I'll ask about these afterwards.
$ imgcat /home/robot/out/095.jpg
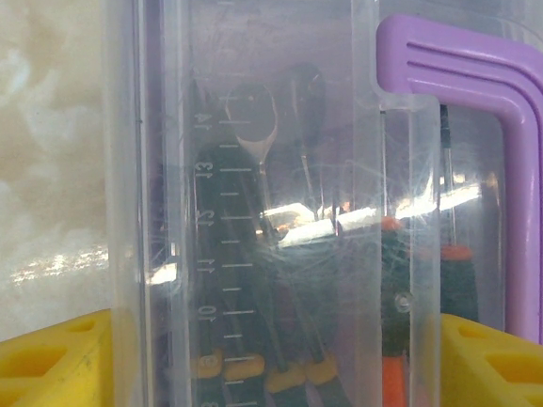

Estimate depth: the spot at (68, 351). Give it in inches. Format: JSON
{"value_in": 2.8}
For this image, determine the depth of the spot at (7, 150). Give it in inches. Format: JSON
{"value_in": 7.0}
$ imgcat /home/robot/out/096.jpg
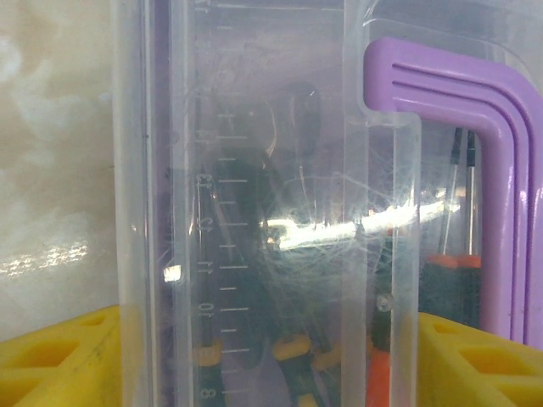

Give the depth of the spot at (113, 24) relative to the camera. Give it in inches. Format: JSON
{"value_in": 6.9}
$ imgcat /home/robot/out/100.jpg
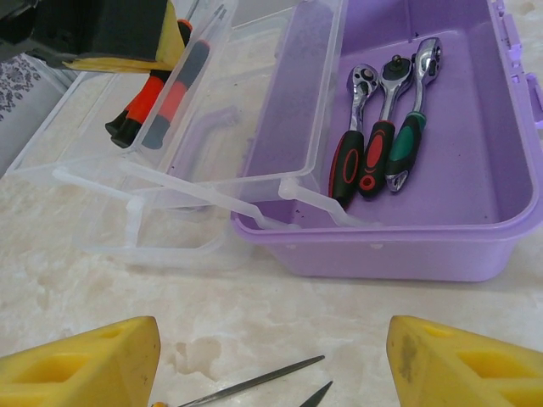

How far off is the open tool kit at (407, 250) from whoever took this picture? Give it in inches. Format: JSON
{"value_in": 6.2}
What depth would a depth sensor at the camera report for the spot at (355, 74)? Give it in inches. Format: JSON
{"value_in": 11.7}
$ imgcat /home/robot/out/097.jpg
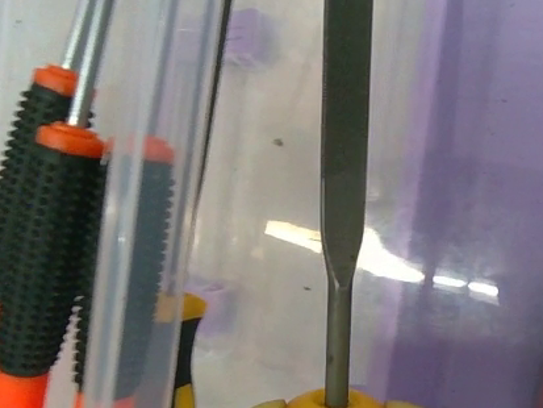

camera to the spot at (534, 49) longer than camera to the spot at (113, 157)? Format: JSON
{"value": true}
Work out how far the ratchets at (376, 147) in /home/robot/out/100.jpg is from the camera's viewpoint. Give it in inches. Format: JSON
{"value_in": 9.8}
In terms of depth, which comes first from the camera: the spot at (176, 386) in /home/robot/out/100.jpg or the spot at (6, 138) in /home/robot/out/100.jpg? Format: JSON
{"value": "spot at (176, 386) in /home/robot/out/100.jpg"}
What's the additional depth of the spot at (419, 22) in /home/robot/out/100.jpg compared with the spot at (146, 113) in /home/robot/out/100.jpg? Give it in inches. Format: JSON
{"value_in": 4.0}
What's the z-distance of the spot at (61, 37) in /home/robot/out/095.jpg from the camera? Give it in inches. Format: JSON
{"value_in": 7.1}
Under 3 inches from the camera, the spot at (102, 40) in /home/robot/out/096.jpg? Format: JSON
{"value": false}
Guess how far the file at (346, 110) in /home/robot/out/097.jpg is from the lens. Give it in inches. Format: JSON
{"value_in": 3.0}
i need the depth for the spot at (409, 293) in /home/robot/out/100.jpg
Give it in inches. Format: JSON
{"value_in": 8.0}
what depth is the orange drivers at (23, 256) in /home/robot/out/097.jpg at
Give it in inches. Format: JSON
{"value_in": 3.8}
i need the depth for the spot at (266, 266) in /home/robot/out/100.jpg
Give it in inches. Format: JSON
{"value_in": 10.0}
